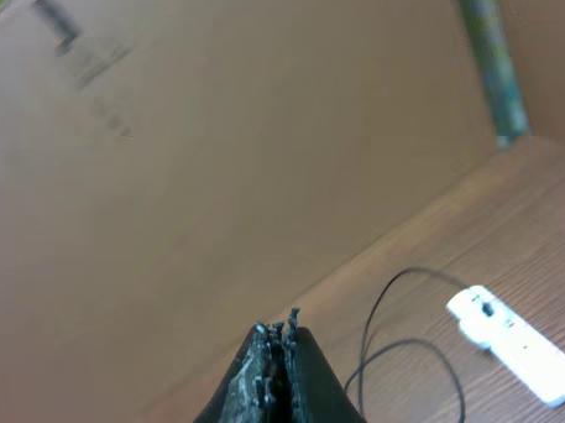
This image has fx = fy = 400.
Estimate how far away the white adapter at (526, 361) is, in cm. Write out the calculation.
True size ~ 6.9 cm
Endpoints: (516, 375), (546, 339)
Apparent size = sqrt((546 - 516)**2 + (375 - 339)**2) = 47 px
Distance = focal length * true size / apparent size = 400 * 6.9 / 47 = 58.7 cm
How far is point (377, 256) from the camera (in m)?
0.888
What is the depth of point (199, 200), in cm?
76.4
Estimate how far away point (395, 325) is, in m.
0.744
